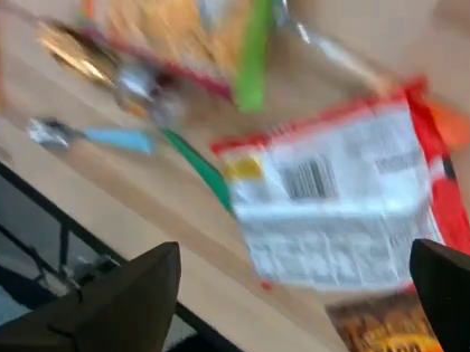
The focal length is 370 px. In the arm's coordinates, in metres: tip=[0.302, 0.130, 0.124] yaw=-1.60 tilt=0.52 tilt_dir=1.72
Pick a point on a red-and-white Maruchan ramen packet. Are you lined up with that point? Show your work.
Red-and-white Maruchan ramen packet: at (342, 184)
Spot straight below the gripper: (380, 167)
Gap right in the image: about -0.017 m
Gap up in the image: about -0.011 m
Image right, in the arm's axes = (cos(yaw), sin(yaw)) = (cos(-1.60), sin(-1.60)) = (-0.029, -1.000)
Image up, in the arm's axes = (-sin(yaw), cos(yaw)) = (1.000, -0.029)
Move = gap right * image right + gap up * image up = -0.017 * (-0.029, -1.000) + (-0.011) * (1.000, -0.029) = (-0.011, 0.017) m
Target = tip + move = (0.302, 0.130) + (-0.011, 0.017) = (0.291, 0.147) m
Length of the move = sqrt((-0.011)^2 + 0.017^2) = 0.02025 m
Lined up (within 0.02 m)? 0.02025 >= 0.02, so no
